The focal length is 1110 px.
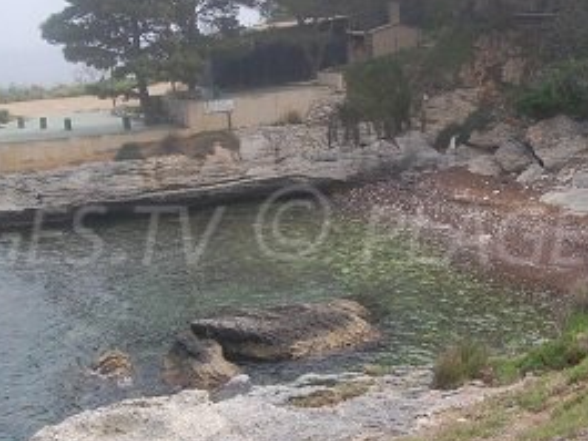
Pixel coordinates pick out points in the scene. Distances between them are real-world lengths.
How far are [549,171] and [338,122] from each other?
449 inches

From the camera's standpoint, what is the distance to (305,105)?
52031 mm

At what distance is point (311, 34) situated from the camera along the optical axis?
55.7m

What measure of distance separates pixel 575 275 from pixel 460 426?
13260 mm

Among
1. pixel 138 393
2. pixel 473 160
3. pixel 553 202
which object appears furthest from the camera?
pixel 473 160

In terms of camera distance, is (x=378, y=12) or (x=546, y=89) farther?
(x=378, y=12)

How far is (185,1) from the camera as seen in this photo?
50509mm

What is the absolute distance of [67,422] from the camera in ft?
71.7

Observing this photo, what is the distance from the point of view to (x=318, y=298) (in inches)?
1208

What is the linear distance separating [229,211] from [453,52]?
13.2 metres

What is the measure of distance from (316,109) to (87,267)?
17.6m

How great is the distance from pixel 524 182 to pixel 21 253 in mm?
18571

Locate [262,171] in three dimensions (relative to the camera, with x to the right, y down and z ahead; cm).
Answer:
(-130, -206, 4736)

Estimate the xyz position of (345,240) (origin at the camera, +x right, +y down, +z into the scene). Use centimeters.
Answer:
(174, 68, 3757)

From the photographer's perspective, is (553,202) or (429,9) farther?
(429,9)

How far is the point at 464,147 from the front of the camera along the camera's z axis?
46.7 m

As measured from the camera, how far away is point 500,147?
44.7 metres

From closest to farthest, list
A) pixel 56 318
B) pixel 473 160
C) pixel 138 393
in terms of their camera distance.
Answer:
1. pixel 138 393
2. pixel 56 318
3. pixel 473 160

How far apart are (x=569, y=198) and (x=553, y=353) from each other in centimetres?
1696

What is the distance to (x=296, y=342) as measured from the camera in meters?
26.2

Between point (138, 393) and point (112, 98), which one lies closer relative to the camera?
point (138, 393)

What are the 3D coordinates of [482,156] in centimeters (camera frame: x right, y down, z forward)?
(771, -263, 4517)

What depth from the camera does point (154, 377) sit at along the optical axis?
82.6 feet
